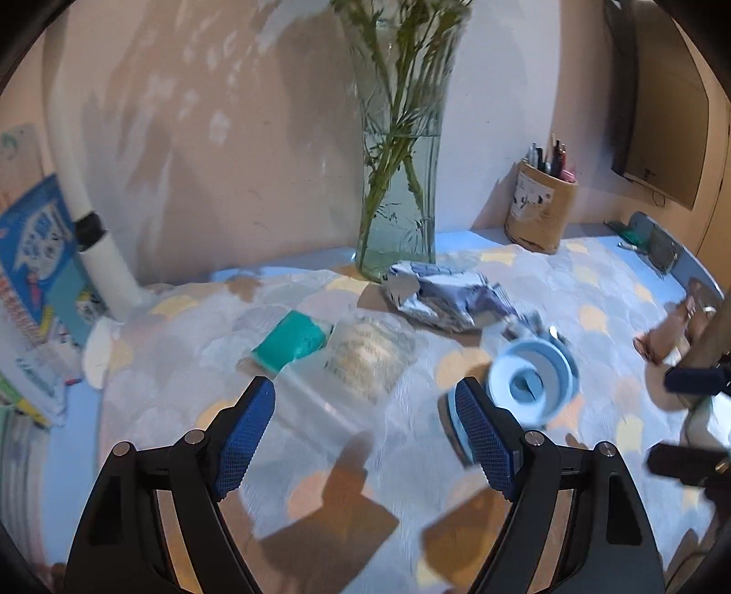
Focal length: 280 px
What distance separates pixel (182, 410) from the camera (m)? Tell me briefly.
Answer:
0.180 meters or so.
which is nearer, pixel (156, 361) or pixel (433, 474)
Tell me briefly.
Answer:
Should be pixel (433, 474).
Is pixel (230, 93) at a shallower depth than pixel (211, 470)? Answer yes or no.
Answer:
No.
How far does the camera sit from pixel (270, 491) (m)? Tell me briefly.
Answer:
It's 0.146 meters away.
